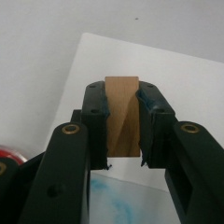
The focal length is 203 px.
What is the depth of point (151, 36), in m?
0.165
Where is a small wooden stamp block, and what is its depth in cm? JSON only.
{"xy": [123, 114], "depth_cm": 9.8}
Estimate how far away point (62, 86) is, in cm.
16.0
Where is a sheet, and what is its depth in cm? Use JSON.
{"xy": [192, 104], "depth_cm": 15.1}
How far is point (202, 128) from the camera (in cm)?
7.7
